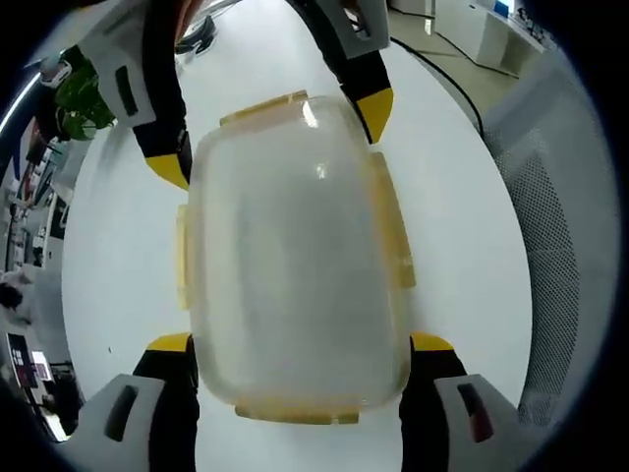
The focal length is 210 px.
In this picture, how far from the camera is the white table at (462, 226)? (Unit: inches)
5.5

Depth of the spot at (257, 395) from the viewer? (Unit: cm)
9.2

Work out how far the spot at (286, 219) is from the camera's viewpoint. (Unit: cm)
12.3

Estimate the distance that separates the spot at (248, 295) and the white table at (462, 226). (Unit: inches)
6.7

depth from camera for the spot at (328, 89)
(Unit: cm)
19.8

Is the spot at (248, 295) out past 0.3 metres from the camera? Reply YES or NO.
NO

